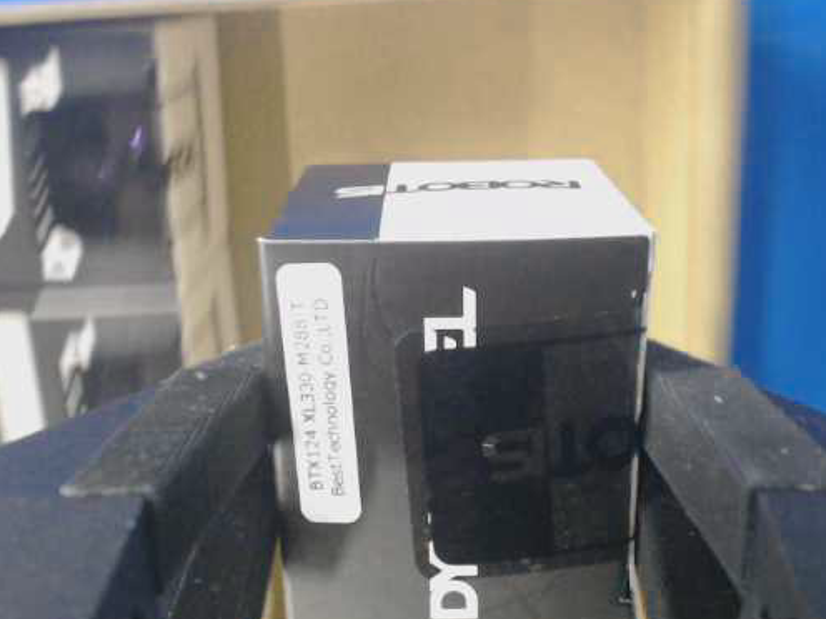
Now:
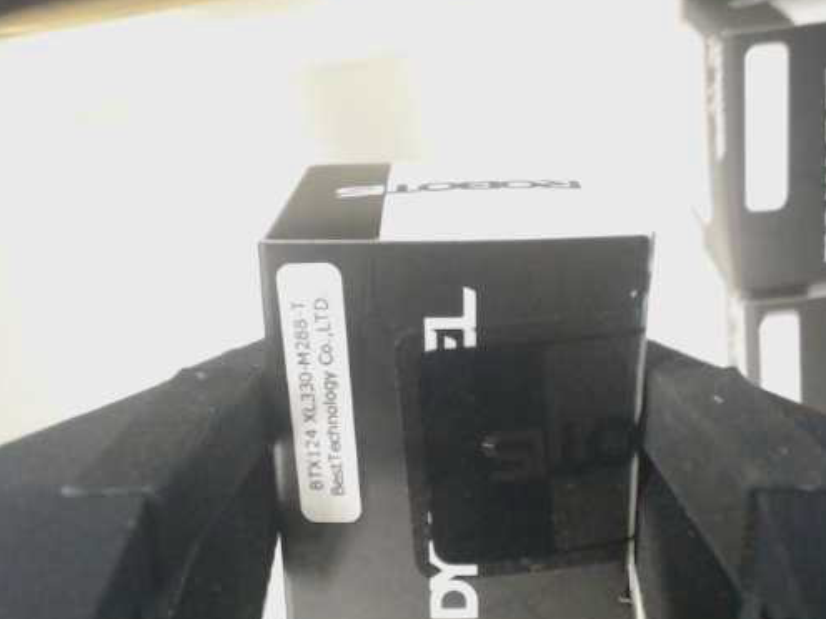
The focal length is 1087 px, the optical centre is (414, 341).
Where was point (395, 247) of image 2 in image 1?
moved
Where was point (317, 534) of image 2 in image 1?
moved
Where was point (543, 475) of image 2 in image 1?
moved
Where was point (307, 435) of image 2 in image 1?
moved
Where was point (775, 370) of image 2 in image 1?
out of view
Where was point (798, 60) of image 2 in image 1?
out of view
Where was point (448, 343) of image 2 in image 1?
moved
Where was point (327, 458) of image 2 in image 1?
moved
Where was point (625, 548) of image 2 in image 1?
moved
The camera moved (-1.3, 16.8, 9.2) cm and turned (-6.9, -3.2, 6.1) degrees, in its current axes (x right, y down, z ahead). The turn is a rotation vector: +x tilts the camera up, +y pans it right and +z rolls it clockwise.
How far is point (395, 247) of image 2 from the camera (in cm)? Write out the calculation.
In image 1: it moved, so can't triangulate
Depth by eye ≈ 12.6 cm
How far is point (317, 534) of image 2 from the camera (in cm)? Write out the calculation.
In image 1: it moved, so can't triangulate
Depth by eye ≈ 14.4 cm
